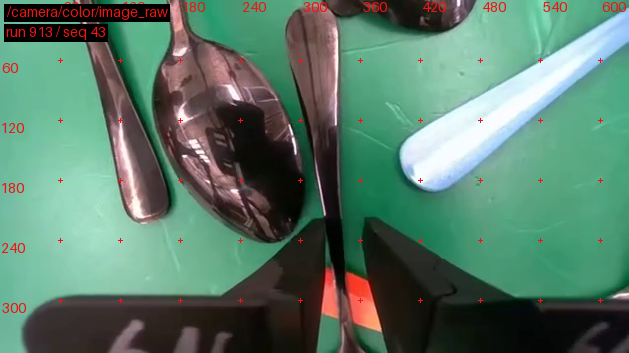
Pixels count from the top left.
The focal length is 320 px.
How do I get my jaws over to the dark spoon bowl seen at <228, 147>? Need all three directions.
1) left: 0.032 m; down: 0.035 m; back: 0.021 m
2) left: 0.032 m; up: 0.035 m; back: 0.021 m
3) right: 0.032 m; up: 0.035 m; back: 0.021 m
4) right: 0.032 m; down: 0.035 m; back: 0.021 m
2) left: 0.032 m; up: 0.035 m; back: 0.021 m
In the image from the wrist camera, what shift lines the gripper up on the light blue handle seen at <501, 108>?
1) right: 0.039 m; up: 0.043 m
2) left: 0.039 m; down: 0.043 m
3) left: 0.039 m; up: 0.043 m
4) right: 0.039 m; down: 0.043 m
1) right: 0.039 m; up: 0.043 m
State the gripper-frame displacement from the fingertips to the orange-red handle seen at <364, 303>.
right: 0.004 m; down: 0.016 m; back: 0.016 m
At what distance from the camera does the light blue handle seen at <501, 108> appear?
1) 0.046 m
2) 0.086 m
2) 0.086 m
